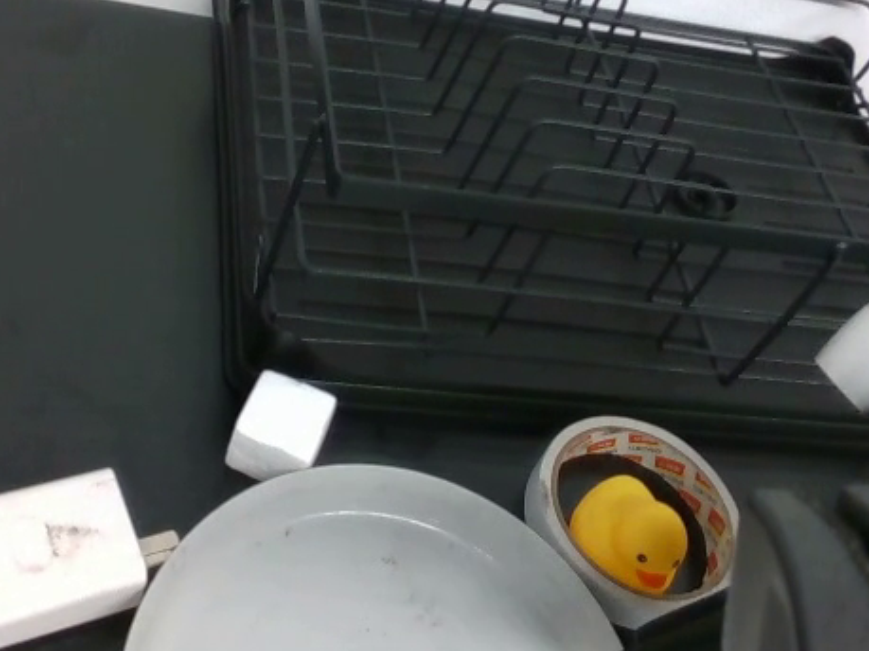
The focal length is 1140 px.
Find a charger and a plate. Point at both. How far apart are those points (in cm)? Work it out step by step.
Charger: at (55, 553), depth ≈ 39.9 cm
Plate: at (345, 591), depth ≈ 44.4 cm
Gap across the image ≈ 10.2 cm
Depth gap = 44.4 - 39.9 = 4.5 cm
Total distance = √(gap across the image² + depth gap²) = √(10.2² + 4.5²) = 11.1 cm
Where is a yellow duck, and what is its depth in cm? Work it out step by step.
Location: (623, 528)
Opposite edges: (585, 494), (674, 571)
Size in pixels = √((674 - 585)² + (571 - 494)²) = 118 px
Physical size ≈ 4.9 cm
Distance from the camera = focal length · physical size / size in pixels = 1140 · 4.9 / 118 = 47.3 cm
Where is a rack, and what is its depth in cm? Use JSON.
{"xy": [633, 156], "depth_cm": 69.0}
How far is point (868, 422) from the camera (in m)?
0.580
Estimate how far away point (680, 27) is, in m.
0.772
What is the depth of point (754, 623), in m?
0.104
